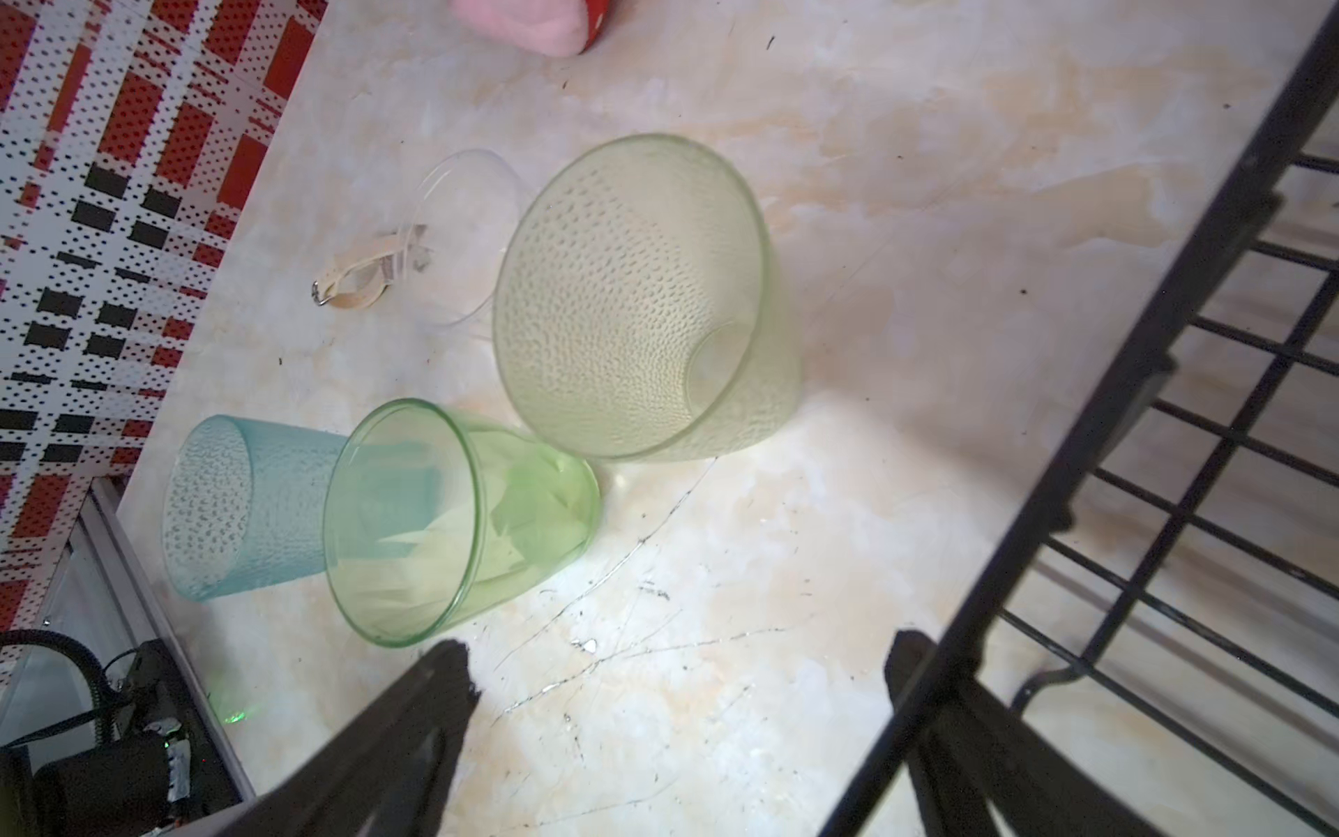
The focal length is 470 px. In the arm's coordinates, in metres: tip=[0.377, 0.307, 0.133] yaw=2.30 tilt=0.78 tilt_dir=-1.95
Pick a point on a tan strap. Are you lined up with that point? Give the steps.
Tan strap: pixel (354, 276)
Spot straight below the gripper: (786, 592)
Error right in the image: about -0.279 m
Error up in the image: about 0.183 m
Image right, in the arm's axes = (cos(yaw), sin(yaw)) = (cos(2.30), sin(2.30)) = (-0.666, 0.746)
Image up, in the arm's axes = (-sin(yaw), cos(yaw)) = (-0.746, -0.666)
Move = error right * image right + error up * image up = -0.279 * (-0.666, 0.746) + 0.183 * (-0.746, -0.666) = (0.049, -0.330) m
Goal = tip + move = (0.377, 0.307) + (0.049, -0.330) = (0.426, -0.023) m
Distance to move = sqrt(0.049^2 + (-0.330)^2) = 0.334 m
Lined up (within 0.02 m)? 0.334 >= 0.02, so no
